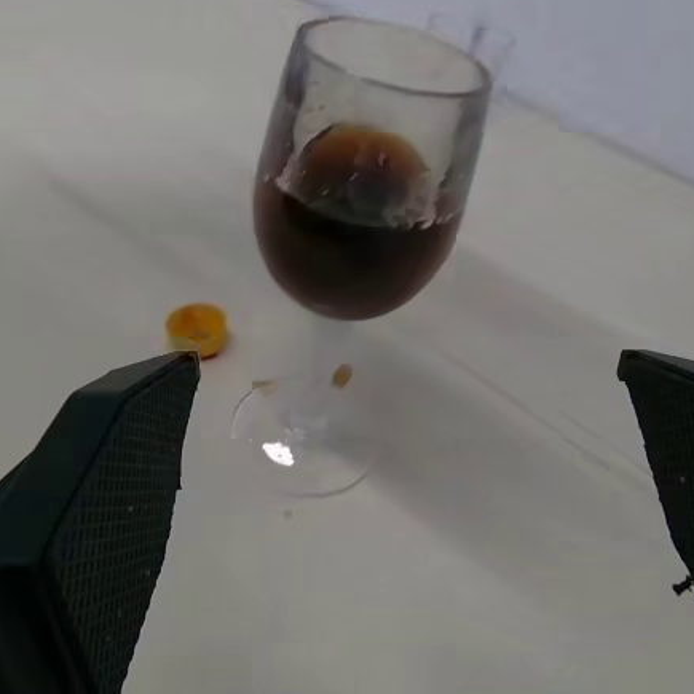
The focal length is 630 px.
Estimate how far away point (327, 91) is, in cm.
16.7
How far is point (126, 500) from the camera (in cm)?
7.3
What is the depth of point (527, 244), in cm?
45.8
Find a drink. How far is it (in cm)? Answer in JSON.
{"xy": [351, 232], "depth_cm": 18.0}
